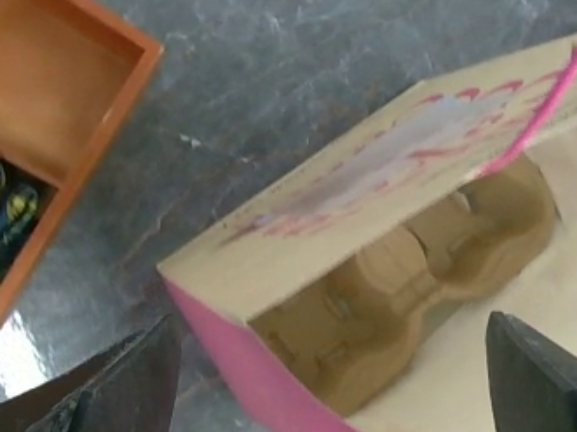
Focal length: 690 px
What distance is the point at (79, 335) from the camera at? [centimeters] 39.0 cm
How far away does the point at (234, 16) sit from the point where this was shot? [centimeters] 42.4 cm
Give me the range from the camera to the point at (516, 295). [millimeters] 377 mm
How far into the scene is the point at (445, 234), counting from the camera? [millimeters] 436 mm
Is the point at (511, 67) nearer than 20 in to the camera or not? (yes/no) Yes
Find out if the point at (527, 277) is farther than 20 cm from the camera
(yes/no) Yes
